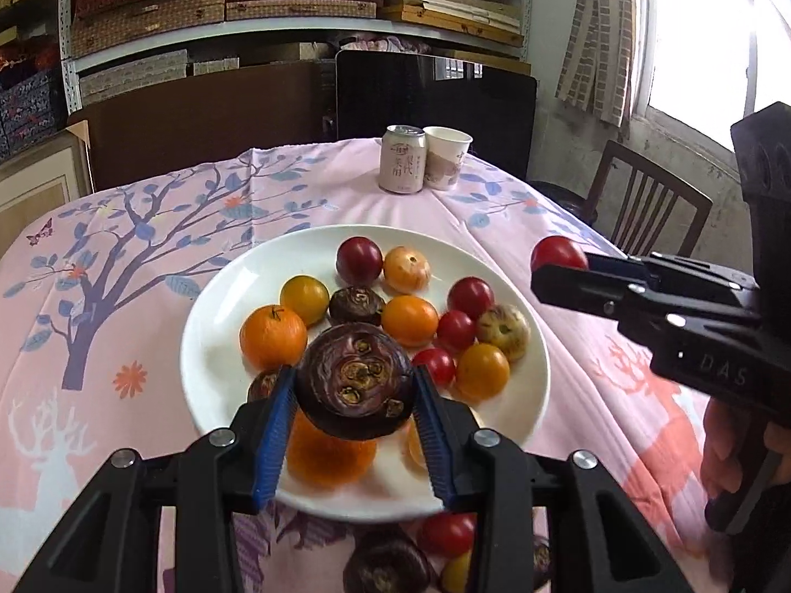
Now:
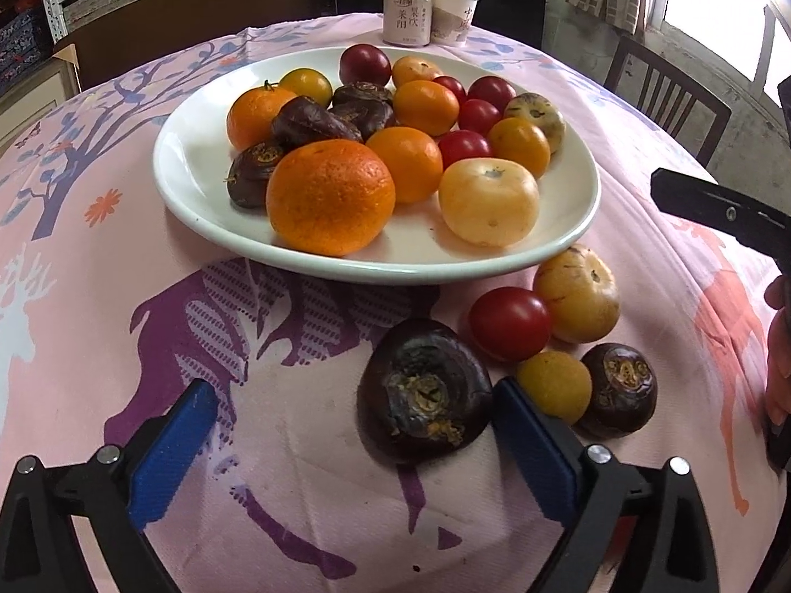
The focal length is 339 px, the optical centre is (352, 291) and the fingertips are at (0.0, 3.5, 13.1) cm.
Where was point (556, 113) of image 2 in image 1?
[521, 325]
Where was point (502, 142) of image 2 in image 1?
[467, 373]
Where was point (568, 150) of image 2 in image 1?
[529, 355]
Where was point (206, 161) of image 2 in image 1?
[224, 367]
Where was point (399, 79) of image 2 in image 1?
[389, 276]
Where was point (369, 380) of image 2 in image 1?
[351, 569]
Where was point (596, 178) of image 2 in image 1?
[547, 383]
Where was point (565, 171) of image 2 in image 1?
[524, 377]
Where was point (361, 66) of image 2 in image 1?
[356, 262]
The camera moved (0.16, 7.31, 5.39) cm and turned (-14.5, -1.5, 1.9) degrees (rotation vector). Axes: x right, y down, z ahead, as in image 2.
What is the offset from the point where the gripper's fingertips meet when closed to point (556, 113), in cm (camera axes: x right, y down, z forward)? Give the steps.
Match in image 1: (521, 325)
Lens distortion: too large to triangulate
Estimated depth ≈ 15.6 cm
Right of the camera ≈ 12.2 cm
Down from the camera ≈ -10.7 cm
Offset = (right, down, depth) − fingertips = (12.2, -10.7, 15.6) − (0.0, 3.5, 13.1) = (12.2, -14.2, 2.5) cm
Between the fingers? no
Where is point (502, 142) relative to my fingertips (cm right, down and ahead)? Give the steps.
Match in image 1: (467, 373)
Lens distortion: too large to triangulate
Estimated depth ≈ 14.9 cm
Right of the camera ≈ 7.6 cm
Down from the camera ≈ -7.6 cm
Offset = (right, down, depth) − fingertips = (7.6, -7.6, 14.9) − (0.0, 3.5, 13.1) = (7.6, -11.1, 1.8) cm
Between the fingers? no
